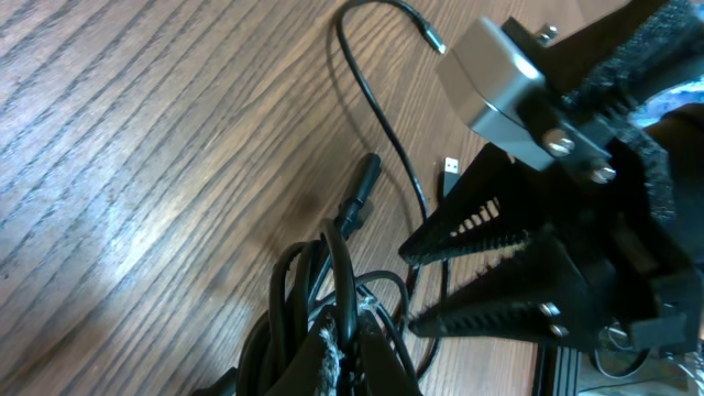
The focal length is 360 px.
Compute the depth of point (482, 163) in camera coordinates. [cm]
approx. 17.2 cm
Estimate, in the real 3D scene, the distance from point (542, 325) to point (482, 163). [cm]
approx. 7.6 cm
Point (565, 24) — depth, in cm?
approx. 60.9 cm
